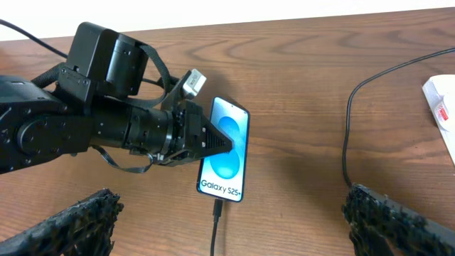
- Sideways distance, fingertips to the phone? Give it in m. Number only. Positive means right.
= -0.006
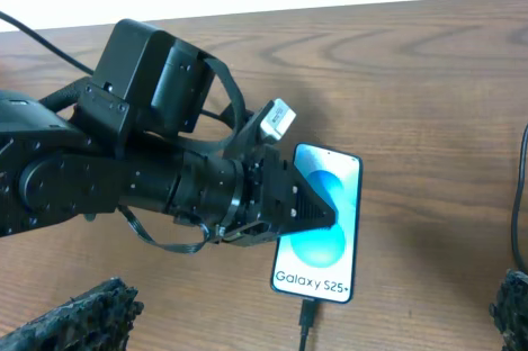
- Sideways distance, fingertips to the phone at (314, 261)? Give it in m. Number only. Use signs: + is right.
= +0.008
